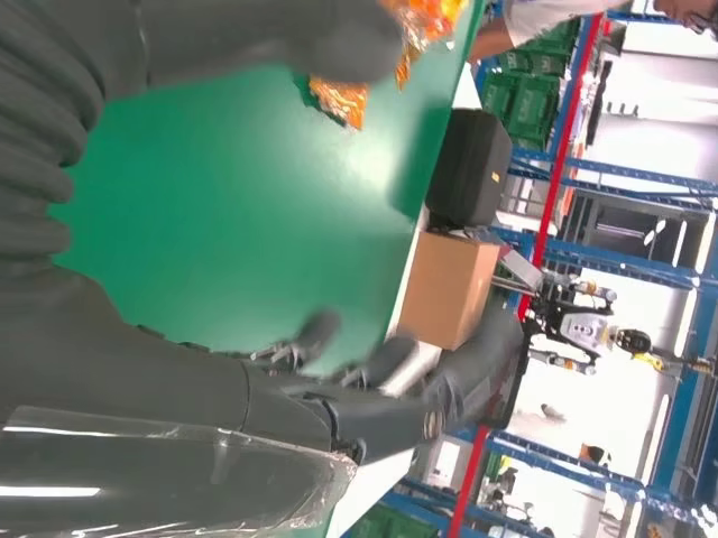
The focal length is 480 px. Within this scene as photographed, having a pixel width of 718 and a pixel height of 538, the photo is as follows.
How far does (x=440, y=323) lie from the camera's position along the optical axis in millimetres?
936

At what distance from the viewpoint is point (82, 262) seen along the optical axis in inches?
12.76

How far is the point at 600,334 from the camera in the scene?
2980mm

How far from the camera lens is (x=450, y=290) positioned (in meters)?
0.929

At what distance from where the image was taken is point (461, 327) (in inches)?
37.22

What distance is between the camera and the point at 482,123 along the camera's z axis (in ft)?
2.923

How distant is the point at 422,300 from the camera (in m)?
0.948
